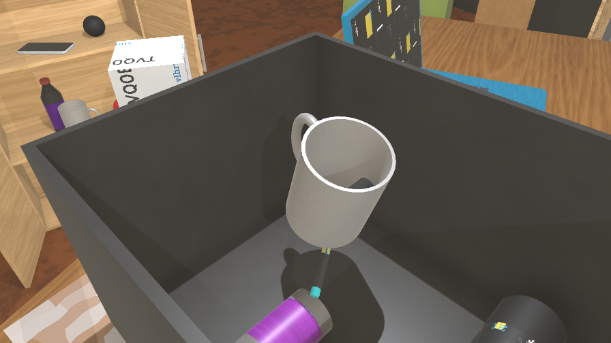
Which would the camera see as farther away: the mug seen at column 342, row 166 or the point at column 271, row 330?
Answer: mug seen at column 342, row 166
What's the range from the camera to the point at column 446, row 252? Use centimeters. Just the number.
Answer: 46.9
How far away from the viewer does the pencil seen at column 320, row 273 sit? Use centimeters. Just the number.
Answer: 40.7
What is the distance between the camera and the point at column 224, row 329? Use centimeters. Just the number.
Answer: 43.2
